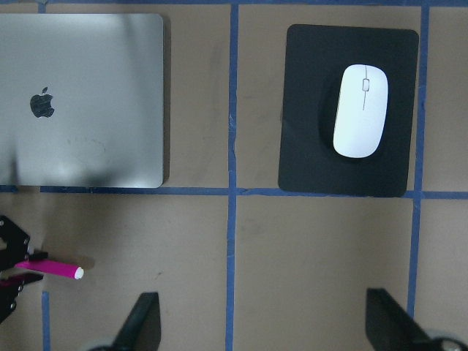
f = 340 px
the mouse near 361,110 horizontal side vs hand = right
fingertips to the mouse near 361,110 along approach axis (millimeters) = 260
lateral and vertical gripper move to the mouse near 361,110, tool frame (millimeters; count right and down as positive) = (138, -108)
